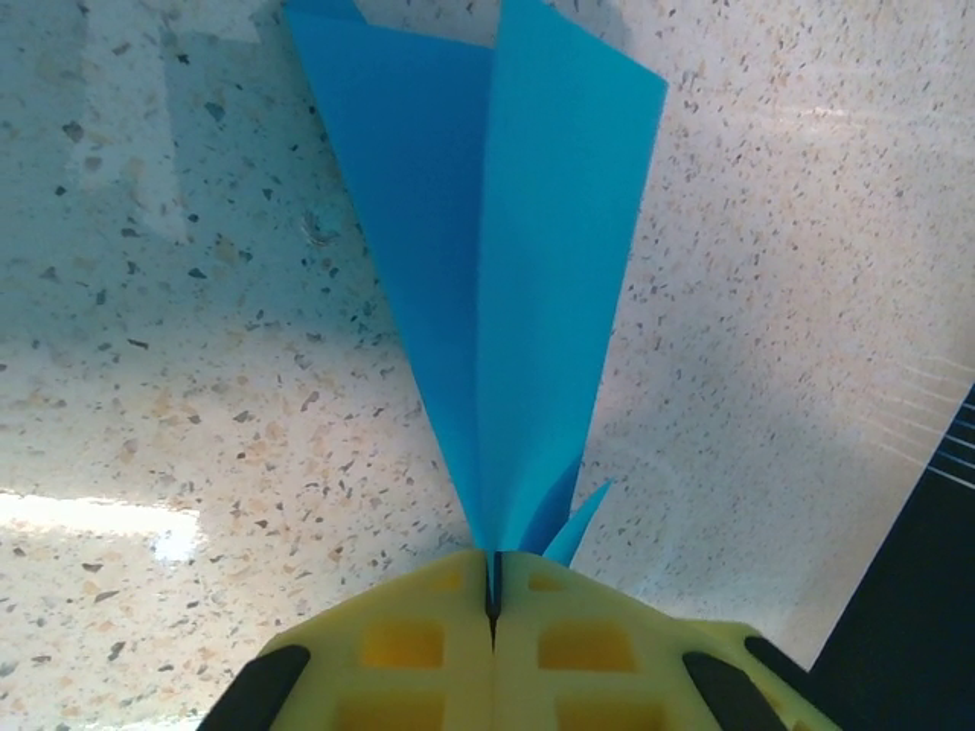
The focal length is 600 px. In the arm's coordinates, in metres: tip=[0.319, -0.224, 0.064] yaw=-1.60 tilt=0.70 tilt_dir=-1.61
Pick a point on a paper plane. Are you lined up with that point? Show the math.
Paper plane: at (518, 274)
Where the gripper would land if lowered vertically: (336, 432)
Error right in the picture ≈ 0.040 m
Error up in the picture ≈ 0.031 m
Picture right, in the arm's axes = (cos(yaw), sin(yaw)) = (cos(-1.60), sin(-1.60)) = (-0.029, -1.000)
Picture up, in the arm's axes = (-sin(yaw), cos(yaw)) = (1.000, -0.029)
Move = error right × picture right + error up × picture up = 0.040 × (-0.029, -1.000) + 0.031 × (1.000, -0.029) = (0.030, -0.041) m
Target = tip + move = (0.319, -0.224) + (0.030, -0.041) = (0.349, -0.265) m
Distance to move = √(0.030² + (-0.041)²) = 0.051 m
Lined up (within 0.02 m)? 0.051 ≥ 0.02, so no
